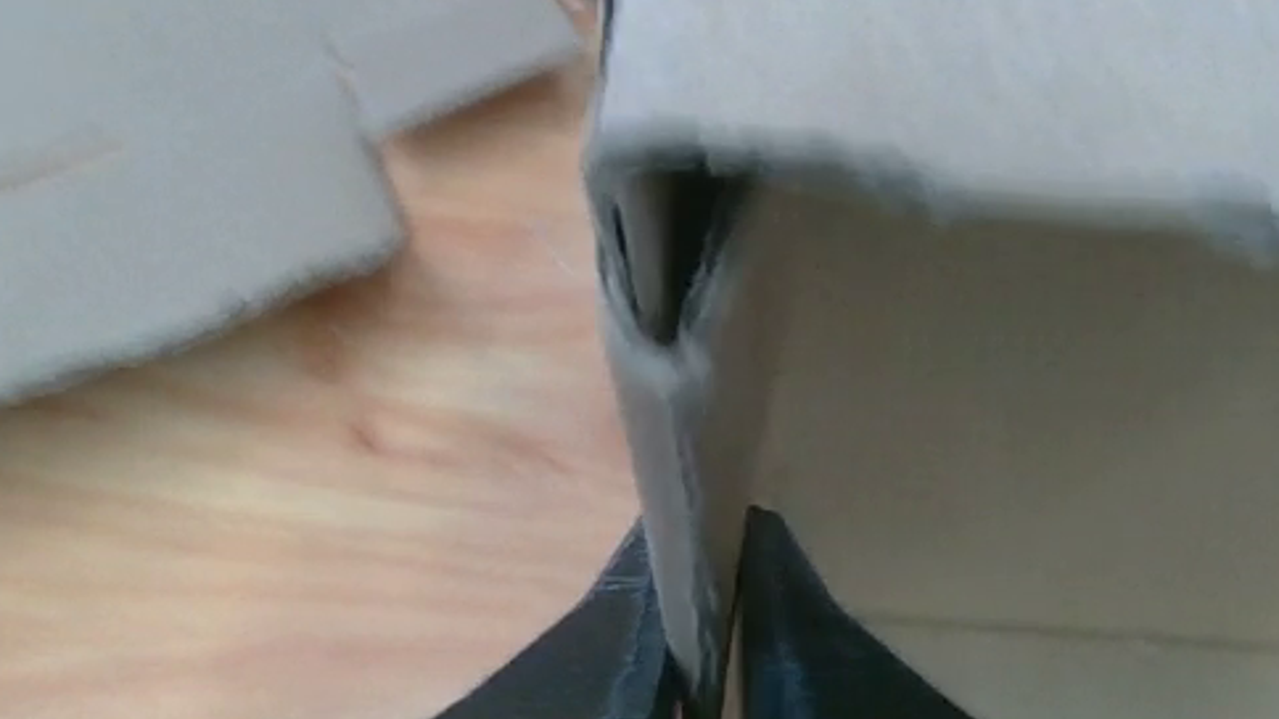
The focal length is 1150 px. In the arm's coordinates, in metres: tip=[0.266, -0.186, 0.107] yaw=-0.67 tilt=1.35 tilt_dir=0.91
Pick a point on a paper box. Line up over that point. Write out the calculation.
Paper box: pixel (1208, 138)
Spot straight below the gripper: (710, 533)
Error right in the picture ≈ 0.034 m
Error up in the picture ≈ -0.005 m, after correcting for the viewing angle (in raw pixels, the point is above the landing spot)
Picture right, in the arm's axes = (cos(yaw), sin(yaw)) = (cos(-0.67), sin(-0.67)) = (0.784, -0.621)
Picture up, in the arm's axes = (-sin(yaw), cos(yaw)) = (0.621, 0.784)
Move = error right · picture right + error up · picture up = 0.034 · (0.784, -0.621) + (-0.005) · (0.621, 0.784) = (0.024, -0.025) m
New position = tip + move = (0.266, -0.186) + (0.024, -0.025) = (0.290, -0.211) m
Distance to move = √(0.024² + (-0.025)²) = 0.035 m
Already lined up (within 0.02 m)? 0.035 ≥ 0.02, so no
